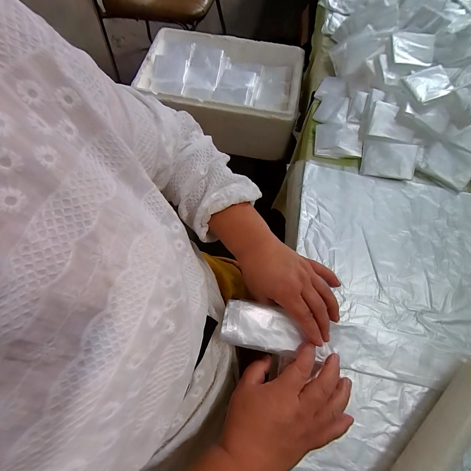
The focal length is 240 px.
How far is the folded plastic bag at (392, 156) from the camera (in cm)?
43.0
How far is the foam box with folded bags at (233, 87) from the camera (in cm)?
67.7
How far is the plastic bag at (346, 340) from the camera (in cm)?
33.0
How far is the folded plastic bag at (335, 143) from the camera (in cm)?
46.2
